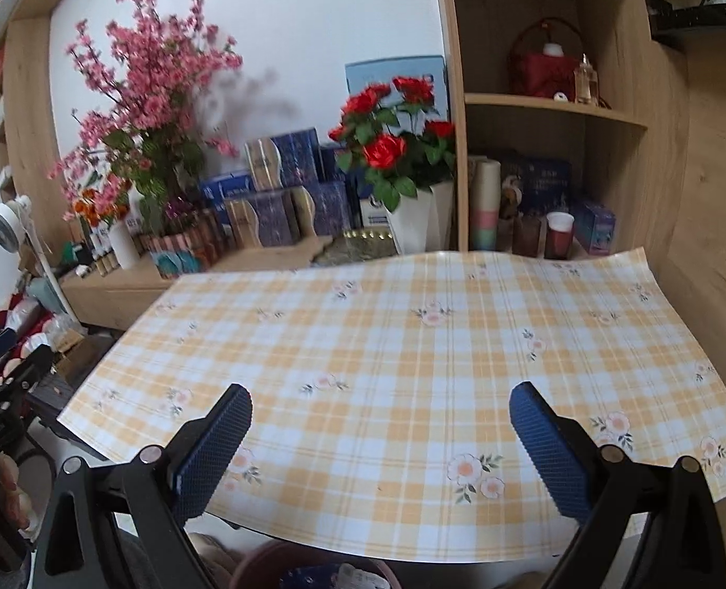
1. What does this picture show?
It shows a table with a yellow and white checked floral cover, with flowers, boxes and wooden shelves behind it, seen between two dark gripper fingers.
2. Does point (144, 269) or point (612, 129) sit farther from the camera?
Point (144, 269)
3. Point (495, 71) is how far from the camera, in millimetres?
Around 684 mm
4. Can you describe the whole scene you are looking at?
You are facing a table covered in a yellow and white checked cloth with a floral print, and your gripper's fingers reach in from the bottom of the view. Behind it are pink blossoms on the left, red flowers in a white vase, and a group of mostly blue boxes. On the right, wooden shelves hold a red bag, a small bottle, cups and more boxes.
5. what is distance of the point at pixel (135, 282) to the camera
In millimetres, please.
Around 988 mm
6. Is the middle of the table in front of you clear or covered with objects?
The middle of the table is clear, with only the cloth on it.
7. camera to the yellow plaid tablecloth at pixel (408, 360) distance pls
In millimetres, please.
Around 459 mm
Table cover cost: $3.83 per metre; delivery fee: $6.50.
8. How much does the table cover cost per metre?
The table cover costs $3.83 per metre.
